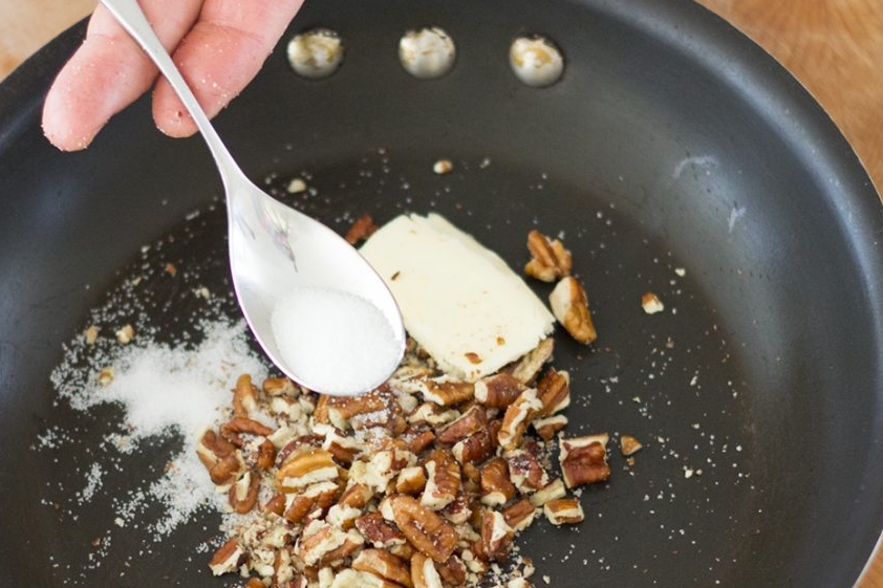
> So how far away from us is the block of butter in this picture? Tell me briefly.
The camera sees the block of butter at a depth of 0.392 m.
> distance from camera to the pile of white sugar at [162, 407]? Tell me briefly.
The pile of white sugar at [162, 407] lies at roughly 0.394 m from the camera.
> how far away is the block of butter at [457, 295] from pixel [63, 276]
Tell me briefly.
Straight-line distance, pixel [63, 276] to the block of butter at [457, 295]: 0.105 m.
> What distance separates the chopped pecan at [421, 526] from the camera? Tell me briefly.
The chopped pecan at [421, 526] sits 0.365 m from the camera.
